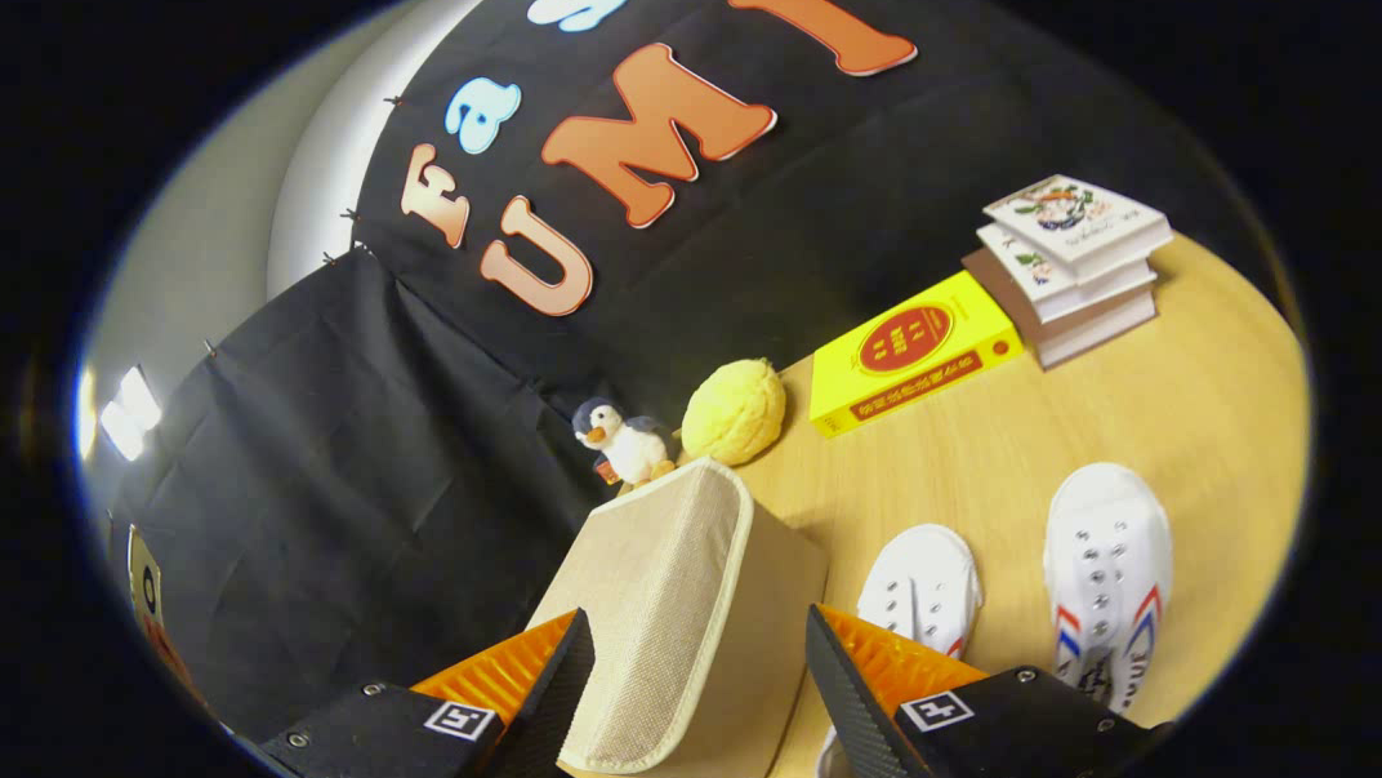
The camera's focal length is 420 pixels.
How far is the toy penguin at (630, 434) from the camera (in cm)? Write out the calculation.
Real span: about 12.0 cm
Opposite edges: (602, 453), (654, 419)
Span in the image = sqrt((654 - 602)^2 + (453 - 419)^2) = 62 px
Depth = focal length * real span / span in the image = 420 * 12.0 / 62 = 81.3 cm
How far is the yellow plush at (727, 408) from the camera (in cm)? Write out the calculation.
Real span: about 12.9 cm
Opposite edges: (690, 401), (781, 419)
Span in the image = sqrt((781 - 690)^2 + (419 - 401)^2) = 93 px
Depth = focal length * real span / span in the image = 420 * 12.9 / 93 = 58.3 cm
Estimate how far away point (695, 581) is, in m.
0.25
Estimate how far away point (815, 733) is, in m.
0.23
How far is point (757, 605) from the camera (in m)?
0.27
